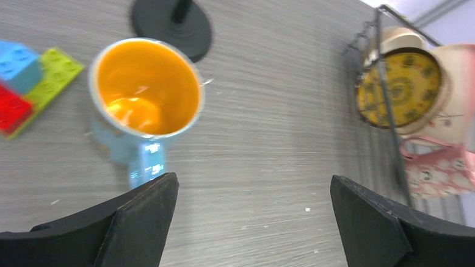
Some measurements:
Going sideways from the left border of the picture to the pink mug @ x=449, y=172, would the path cross the blue handle's horizontal position? -> yes
Answer true or false: the blue handle is to the left of the pink mug. -> true
Does the pink mug fail to be farther from the lens than the blue handle? -> no
